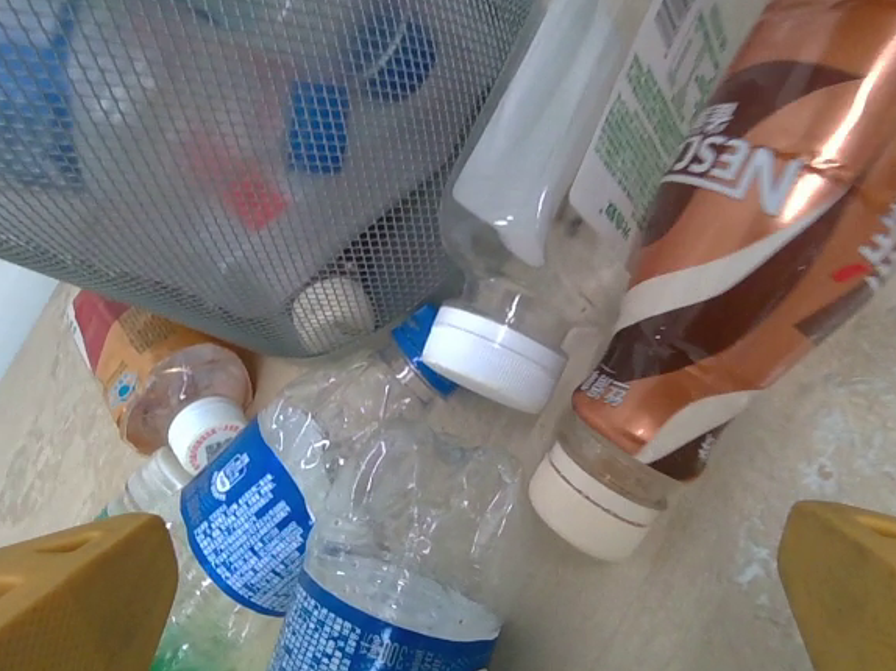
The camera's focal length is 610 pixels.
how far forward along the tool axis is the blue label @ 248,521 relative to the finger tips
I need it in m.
0.079 m
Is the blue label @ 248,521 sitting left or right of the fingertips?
Left
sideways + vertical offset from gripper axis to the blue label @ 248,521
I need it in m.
Left by 0.073 m and down by 0.078 m
